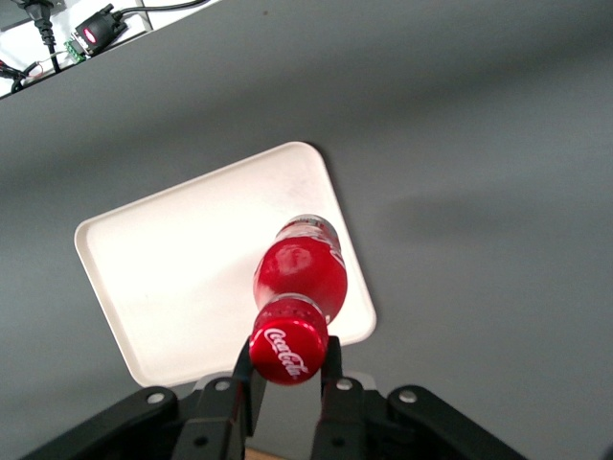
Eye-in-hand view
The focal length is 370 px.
farther of the red cap seen at (288, 352) and pixel (331, 18) - Pixel (331, 18).
depth of pixel (183, 241) - 20 in.
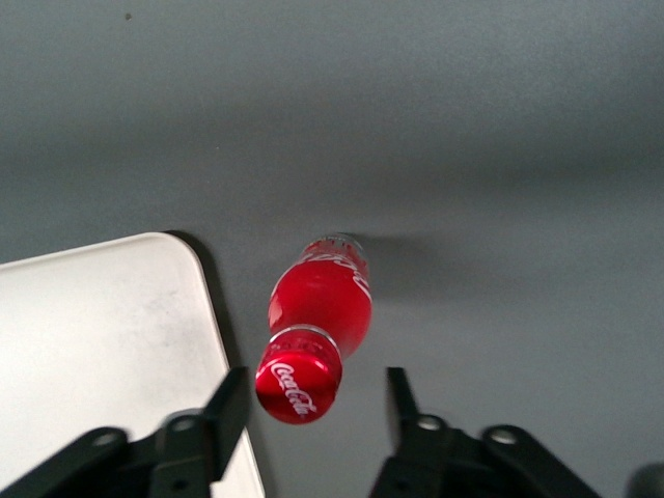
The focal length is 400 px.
farther of pixel (357, 202) and the bottle seen at (323, 302) - Pixel (357, 202).
depth of pixel (47, 483) - 3 in.
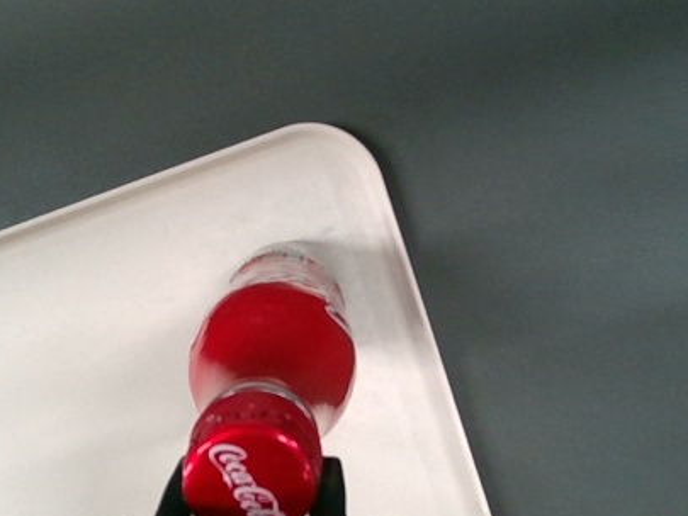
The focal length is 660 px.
farther of pixel (415, 148) and the bottle seen at (269, 357) - Pixel (415, 148).
depth of pixel (612, 499) - 13 in.
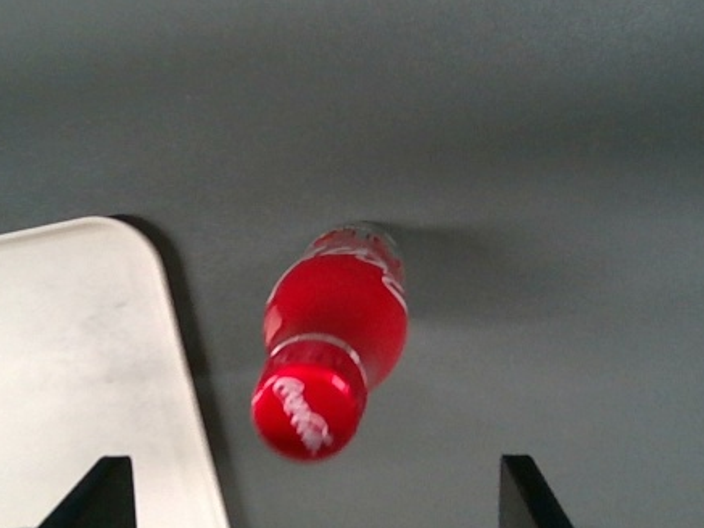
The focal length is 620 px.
farther of pixel (546, 171) and the bottle seen at (327, 345) - Pixel (546, 171).
depth of pixel (128, 295) - 13 in.
